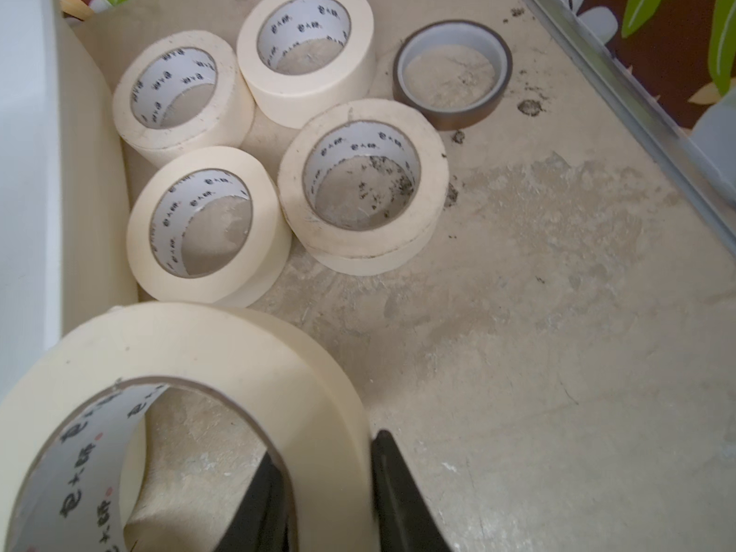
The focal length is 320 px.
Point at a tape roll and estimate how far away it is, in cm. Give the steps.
Position in the image: (293, 17)
Opposite edges: (238, 60), (375, 60)
Size in pixels = 375 - 238 = 137 px
Actual size: about 11.4 cm
Distance from the camera = focal length * actual size / size in pixels = 320 * 11.4 / 137 = 26.6 cm
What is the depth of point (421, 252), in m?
0.23
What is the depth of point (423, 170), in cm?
20.9
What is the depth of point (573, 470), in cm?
18.2
